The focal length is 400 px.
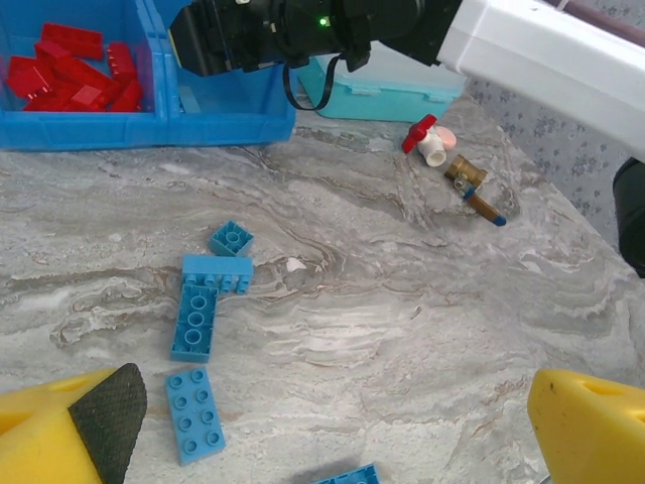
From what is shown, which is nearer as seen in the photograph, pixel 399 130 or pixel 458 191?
pixel 458 191

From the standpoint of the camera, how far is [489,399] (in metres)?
0.41

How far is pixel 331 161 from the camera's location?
56.1 centimetres

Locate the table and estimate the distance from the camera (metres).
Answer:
(422, 334), 0.435 metres

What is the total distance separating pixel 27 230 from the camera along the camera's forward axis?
0.35 m

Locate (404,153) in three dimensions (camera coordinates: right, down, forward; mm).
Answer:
(125, -143, 637)

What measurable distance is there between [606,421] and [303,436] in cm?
30.1

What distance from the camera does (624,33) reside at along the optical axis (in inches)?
10.02

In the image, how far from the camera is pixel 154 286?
363mm

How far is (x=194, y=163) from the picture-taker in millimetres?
470

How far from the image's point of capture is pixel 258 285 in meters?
0.40

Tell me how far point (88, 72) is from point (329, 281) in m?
0.38

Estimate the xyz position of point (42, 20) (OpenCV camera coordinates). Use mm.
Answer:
(-353, -275, 485)

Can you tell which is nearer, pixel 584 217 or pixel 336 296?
pixel 336 296

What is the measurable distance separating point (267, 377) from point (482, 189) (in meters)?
0.48

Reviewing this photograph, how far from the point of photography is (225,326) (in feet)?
1.20

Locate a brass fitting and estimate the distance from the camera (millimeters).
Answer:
(469, 183), 612 millimeters

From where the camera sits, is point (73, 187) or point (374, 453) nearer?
point (374, 453)

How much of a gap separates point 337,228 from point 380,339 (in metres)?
0.15

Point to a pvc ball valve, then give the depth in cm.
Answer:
(428, 142), 61.9 cm
